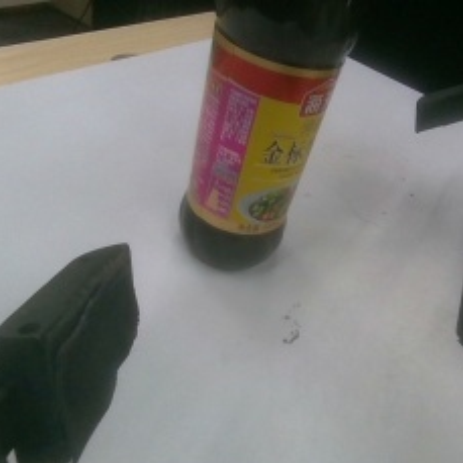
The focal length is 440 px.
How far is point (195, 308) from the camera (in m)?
0.24
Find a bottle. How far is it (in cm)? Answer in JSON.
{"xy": [282, 39], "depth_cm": 17.1}
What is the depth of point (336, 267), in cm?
29.5
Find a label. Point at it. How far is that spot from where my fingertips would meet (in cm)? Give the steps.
Where the fingertips would meet: pixel (292, 272), depth ≈ 11.4 cm
Label: pixel (265, 106), depth ≈ 19.0 cm
Forward = object depth − fingertip depth = 19.0 − 11.4 = 7.6 cm
Right of the fingertips ≈ -0.5 cm
Down from the fingertips ≈ -6.7 cm
Distance = √(forward² + right² + down²) = √(7.6² + (-0.5)² + (-6.7)²) = 10.1 cm
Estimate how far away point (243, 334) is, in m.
0.24
